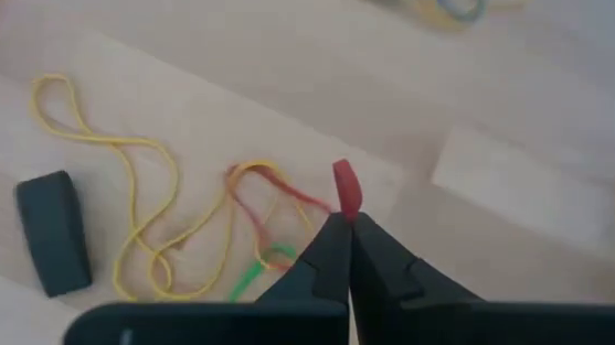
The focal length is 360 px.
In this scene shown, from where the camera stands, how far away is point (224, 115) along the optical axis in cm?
21.0

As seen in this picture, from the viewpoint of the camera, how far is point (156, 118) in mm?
206

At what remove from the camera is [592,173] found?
0.23m

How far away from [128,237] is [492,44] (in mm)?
253

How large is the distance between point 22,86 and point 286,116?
148mm

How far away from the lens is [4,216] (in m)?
0.19

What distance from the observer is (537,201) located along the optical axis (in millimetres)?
220

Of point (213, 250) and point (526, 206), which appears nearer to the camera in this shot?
point (213, 250)

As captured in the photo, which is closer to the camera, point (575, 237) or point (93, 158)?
point (93, 158)

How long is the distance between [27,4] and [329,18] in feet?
0.58

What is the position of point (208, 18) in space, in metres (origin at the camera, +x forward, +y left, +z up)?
(0.219, 0.061, 0.094)

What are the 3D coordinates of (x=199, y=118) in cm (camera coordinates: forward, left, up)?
(20.8, 6.2, 3.1)

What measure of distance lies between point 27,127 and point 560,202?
0.32 m

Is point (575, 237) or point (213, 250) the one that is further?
point (575, 237)

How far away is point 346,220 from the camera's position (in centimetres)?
10.5

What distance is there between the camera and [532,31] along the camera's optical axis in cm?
24.1

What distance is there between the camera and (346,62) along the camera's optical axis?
0.732 ft
